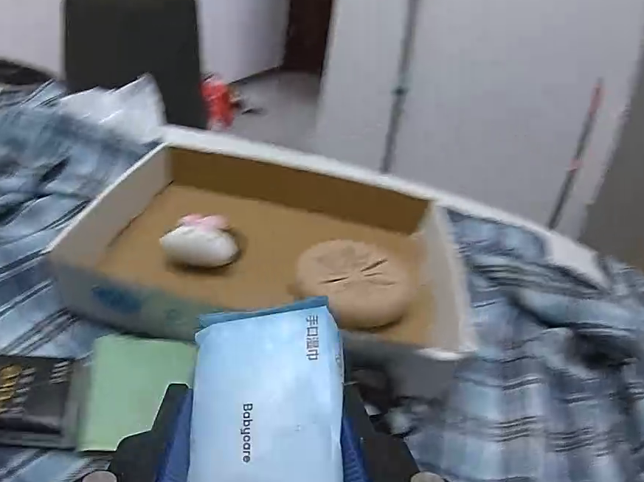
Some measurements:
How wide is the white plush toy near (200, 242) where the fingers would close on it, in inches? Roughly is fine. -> Best guess: 2 in.
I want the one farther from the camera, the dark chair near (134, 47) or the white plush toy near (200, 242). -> The dark chair is further.
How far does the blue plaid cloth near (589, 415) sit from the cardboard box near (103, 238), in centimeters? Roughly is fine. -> Close to 35 cm.
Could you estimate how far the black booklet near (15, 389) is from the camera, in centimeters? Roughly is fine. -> Maybe 19 cm.
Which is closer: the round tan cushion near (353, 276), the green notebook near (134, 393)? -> the green notebook
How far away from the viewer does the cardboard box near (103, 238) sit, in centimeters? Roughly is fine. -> Depth: 31 cm.
